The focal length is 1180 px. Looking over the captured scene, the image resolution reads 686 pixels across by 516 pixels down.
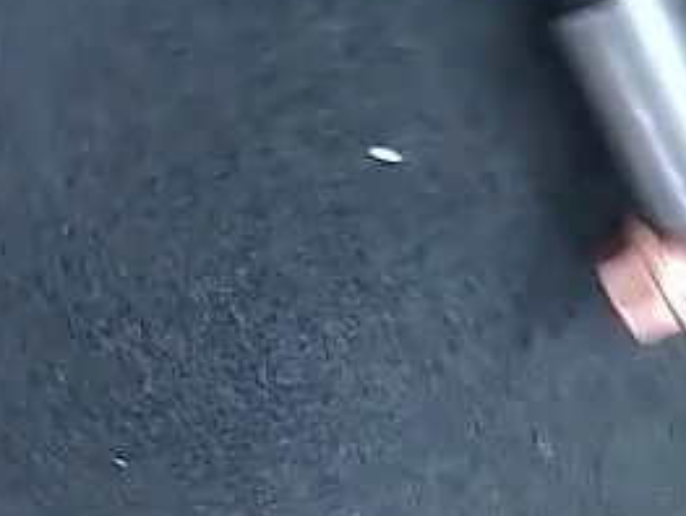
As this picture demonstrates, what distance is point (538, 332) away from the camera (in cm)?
19.7

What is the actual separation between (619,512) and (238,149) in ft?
0.311

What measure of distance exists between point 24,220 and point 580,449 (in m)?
0.103

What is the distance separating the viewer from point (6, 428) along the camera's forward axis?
0.218m

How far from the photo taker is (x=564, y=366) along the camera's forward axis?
0.655ft

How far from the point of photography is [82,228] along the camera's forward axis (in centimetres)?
19.7

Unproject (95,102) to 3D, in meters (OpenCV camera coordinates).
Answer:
(-0.038, -0.024, 0.186)

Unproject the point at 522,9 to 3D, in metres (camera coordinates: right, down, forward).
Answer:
(0.026, -0.036, 0.177)

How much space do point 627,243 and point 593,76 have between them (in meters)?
0.029

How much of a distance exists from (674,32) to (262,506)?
0.110 meters

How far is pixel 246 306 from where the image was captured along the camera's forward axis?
200 mm

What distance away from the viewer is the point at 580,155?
0.610 ft

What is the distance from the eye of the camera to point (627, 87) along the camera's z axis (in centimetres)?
17.3

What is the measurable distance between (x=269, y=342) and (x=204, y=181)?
0.100 feet

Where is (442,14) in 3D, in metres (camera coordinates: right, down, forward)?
(0.014, -0.035, 0.177)

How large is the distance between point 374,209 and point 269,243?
18 mm

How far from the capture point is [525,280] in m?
0.194

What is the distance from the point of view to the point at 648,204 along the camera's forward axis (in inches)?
7.13
